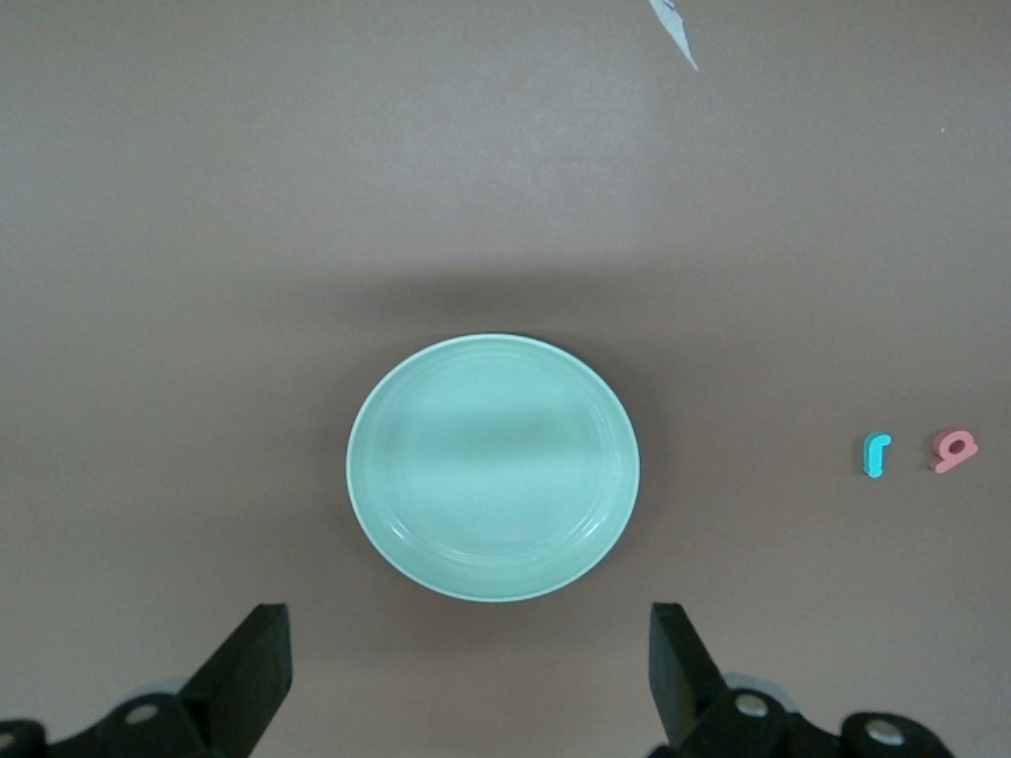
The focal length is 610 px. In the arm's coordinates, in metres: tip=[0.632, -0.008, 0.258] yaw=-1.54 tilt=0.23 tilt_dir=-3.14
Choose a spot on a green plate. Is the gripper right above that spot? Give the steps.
Green plate: at (492, 468)
Spot straight below the gripper: (496, 359)
Offset right in the picture ≈ -0.005 m
Offset up in the picture ≈ -0.081 m
Picture right, in the arm's axes = (cos(yaw), sin(yaw)) = (cos(-1.54), sin(-1.54)) = (0.031, -1.000)
Picture up, in the arm's axes = (-sin(yaw), cos(yaw)) = (1.000, 0.031)
Move = offset right × picture right + offset up × picture up = -0.005 × (0.031, -1.000) + (-0.081) × (1.000, 0.031) = (-0.081, 0.002) m
New position = tip + move = (0.632, -0.008) + (-0.081, 0.002) = (0.551, -0.006) m
Length of the move = √((-0.081)² + 0.002²) = 0.081 m
Lined up (within 0.02 m)? 0.081 ≥ 0.02, so no
